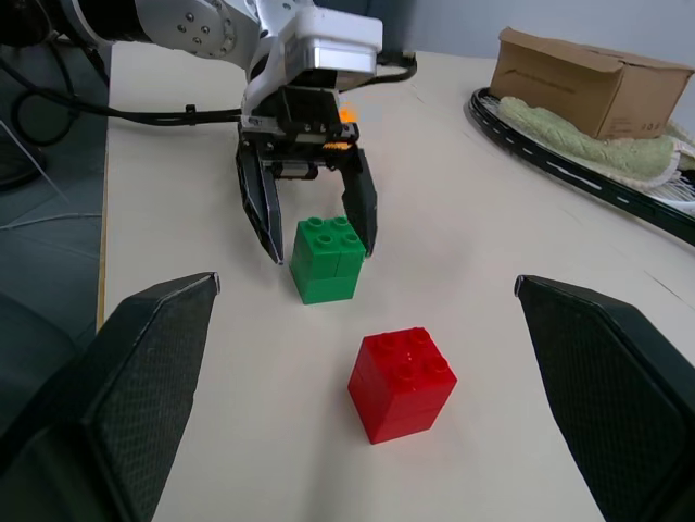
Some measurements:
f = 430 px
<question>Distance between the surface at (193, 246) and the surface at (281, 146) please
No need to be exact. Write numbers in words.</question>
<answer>Eighty-one millimetres</answer>
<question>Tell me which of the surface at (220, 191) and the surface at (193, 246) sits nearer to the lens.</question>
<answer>The surface at (193, 246)</answer>
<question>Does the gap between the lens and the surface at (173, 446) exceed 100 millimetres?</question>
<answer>No</answer>
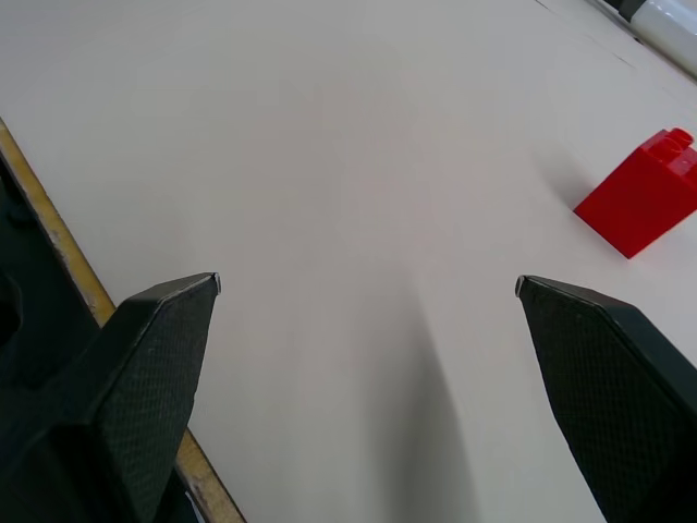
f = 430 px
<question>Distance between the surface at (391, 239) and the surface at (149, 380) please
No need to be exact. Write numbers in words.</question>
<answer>Ninety-seven millimetres</answer>
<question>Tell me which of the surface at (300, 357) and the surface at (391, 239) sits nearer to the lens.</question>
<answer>The surface at (300, 357)</answer>
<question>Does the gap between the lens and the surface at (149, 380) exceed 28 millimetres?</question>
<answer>Yes</answer>
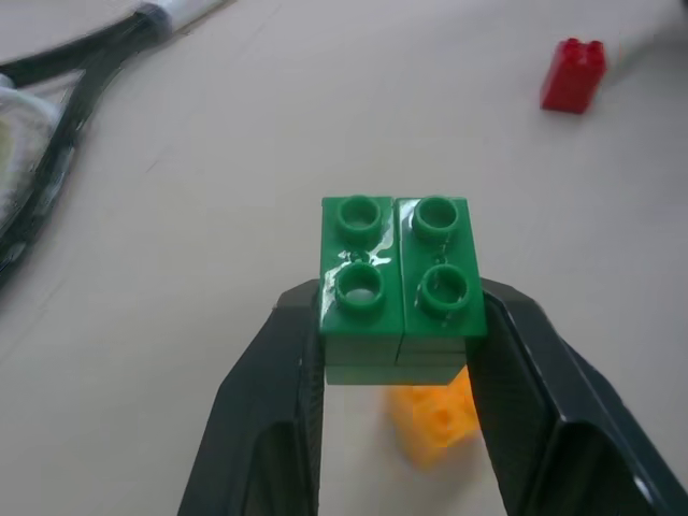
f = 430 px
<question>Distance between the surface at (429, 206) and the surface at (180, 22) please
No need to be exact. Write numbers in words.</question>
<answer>Three hundred eighty-six millimetres</answer>
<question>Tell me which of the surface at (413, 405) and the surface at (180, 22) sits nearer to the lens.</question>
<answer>The surface at (413, 405)</answer>
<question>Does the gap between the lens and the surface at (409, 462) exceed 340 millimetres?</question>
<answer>No</answer>
